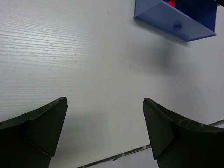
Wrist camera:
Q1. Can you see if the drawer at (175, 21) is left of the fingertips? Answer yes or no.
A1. No

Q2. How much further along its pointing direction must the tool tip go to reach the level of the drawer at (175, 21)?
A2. 0.232 metres

